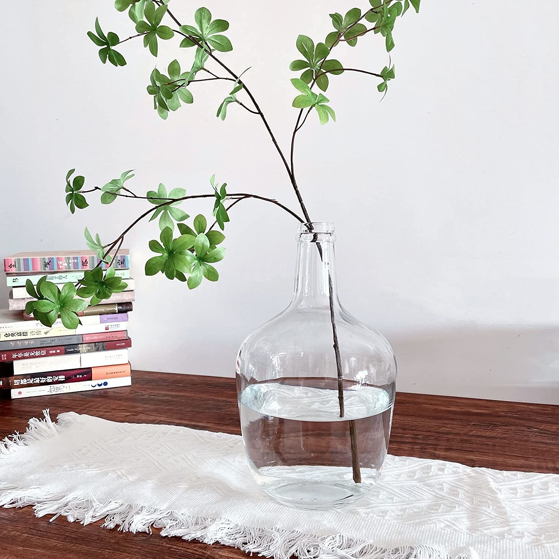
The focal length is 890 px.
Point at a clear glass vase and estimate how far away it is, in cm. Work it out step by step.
Pixel: (316, 391)
Opposite edges: (316, 223), (316, 507)
Size in pixels = 507 − 223 = 284 px
Real size ≈ 29.8 cm
Distance from the camera = focal length × real size / size in pixels = 890 × 29.8 / 284 = 93.4 cm
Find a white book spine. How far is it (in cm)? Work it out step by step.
Pixel: (25, 295)
Opposite edges: (11, 293), (134, 284)
Size in pixels = √((134 − 11)² + (293 − 284)²) = 123 px
Real size ≈ 19.8 cm
Distance from the camera = focal length × real size / size in pixels = 890 × 19.8 / 123 = 143.3 cm
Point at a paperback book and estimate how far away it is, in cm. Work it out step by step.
Pixel: (61, 261)
Opposite edges: (4, 264), (129, 259)
Size in pixels = √((129 − 4)² + (264 − 259)²) = 125 px
Real size ≈ 20.5 cm
Distance from the camera = focal length × real size / size in pixels = 890 × 20.5 / 125 = 146.0 cm
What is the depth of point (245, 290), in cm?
155.2
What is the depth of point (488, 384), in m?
1.42
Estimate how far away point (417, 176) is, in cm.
140.7
